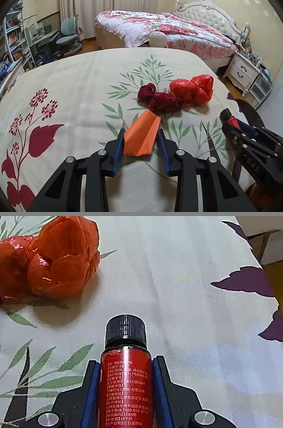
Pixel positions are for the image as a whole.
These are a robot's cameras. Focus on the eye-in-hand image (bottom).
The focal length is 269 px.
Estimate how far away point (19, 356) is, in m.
0.14
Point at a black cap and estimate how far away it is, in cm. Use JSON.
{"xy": [126, 331], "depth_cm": 12.0}
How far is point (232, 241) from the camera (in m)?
0.20
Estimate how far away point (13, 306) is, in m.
0.16
